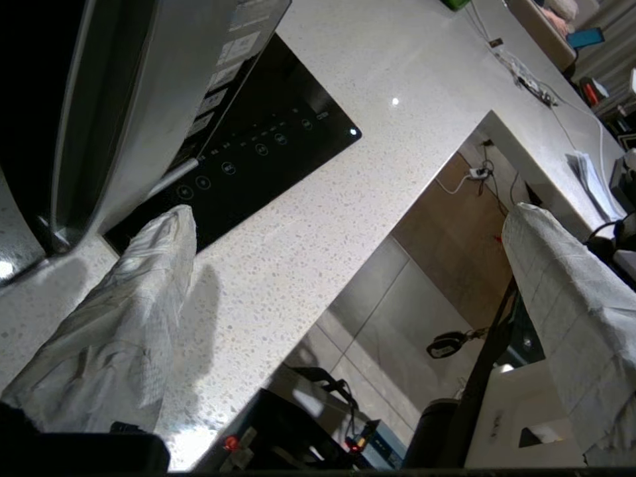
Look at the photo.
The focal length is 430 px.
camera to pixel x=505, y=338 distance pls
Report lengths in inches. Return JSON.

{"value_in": 21.0}

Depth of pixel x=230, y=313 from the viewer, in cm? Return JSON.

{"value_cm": 30.4}

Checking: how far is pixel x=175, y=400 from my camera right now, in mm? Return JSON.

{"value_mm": 256}

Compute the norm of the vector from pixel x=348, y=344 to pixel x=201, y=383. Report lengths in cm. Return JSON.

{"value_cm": 102.2}

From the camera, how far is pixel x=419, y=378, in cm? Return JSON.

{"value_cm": 136.3}

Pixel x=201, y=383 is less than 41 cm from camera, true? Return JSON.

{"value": true}

